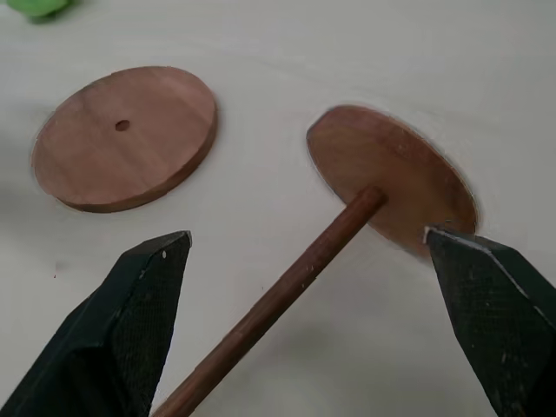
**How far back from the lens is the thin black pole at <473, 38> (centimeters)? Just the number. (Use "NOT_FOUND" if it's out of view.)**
NOT_FOUND

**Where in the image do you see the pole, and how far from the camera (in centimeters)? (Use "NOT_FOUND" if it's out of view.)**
<287, 287>, 14.2 cm

